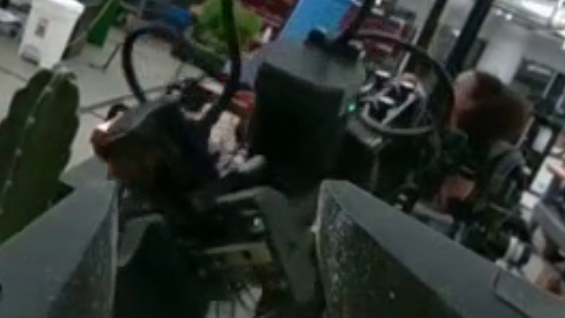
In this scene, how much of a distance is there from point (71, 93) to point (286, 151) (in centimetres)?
27.5

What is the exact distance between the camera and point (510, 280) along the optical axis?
0.260 ft

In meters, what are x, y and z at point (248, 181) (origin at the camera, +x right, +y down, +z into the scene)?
(-0.020, 0.012, 0.386)

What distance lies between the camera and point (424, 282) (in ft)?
0.253

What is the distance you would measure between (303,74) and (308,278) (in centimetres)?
11.9

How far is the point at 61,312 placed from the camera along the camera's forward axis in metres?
0.067

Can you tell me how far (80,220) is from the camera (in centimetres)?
8.5

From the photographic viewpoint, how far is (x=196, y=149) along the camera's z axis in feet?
1.226

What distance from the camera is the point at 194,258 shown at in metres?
0.354

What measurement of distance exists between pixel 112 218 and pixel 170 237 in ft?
0.864

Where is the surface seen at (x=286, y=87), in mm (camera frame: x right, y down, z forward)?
(1, -40, 390)

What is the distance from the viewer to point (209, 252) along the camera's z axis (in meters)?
0.351

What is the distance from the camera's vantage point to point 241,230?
0.342 m

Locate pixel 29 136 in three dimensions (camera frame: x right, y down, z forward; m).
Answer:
(-0.224, -0.019, 0.590)

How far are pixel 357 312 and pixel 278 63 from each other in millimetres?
310

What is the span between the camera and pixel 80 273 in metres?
0.074
